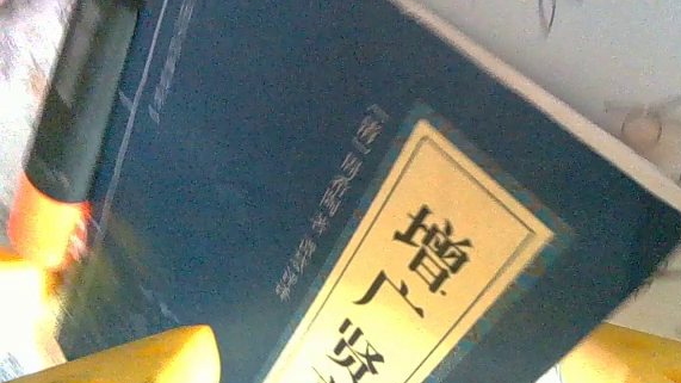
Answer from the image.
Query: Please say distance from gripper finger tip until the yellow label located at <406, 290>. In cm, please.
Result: 1.2 centimeters
